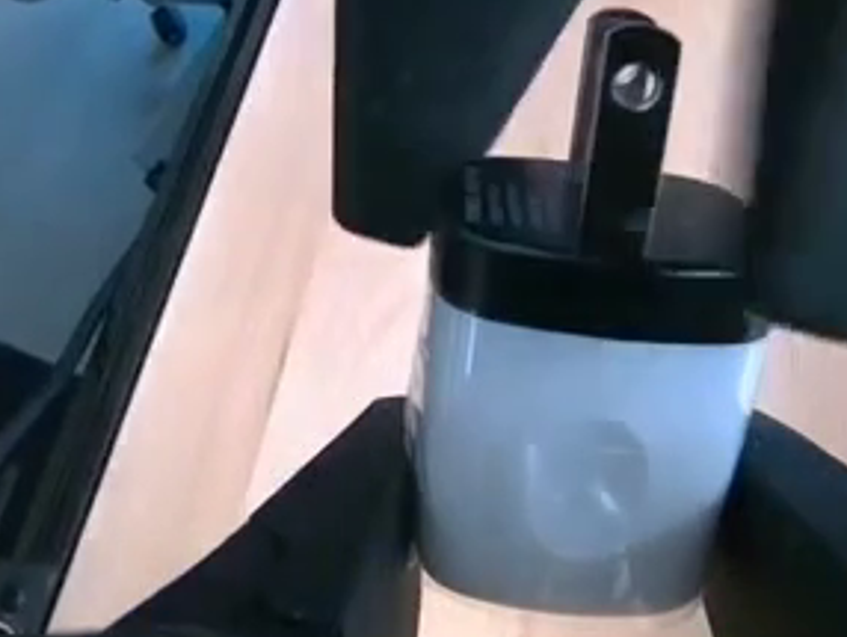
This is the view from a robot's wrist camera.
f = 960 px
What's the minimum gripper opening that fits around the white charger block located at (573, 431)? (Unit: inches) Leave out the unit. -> 1.1
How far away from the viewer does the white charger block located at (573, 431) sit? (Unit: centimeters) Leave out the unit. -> 7.9
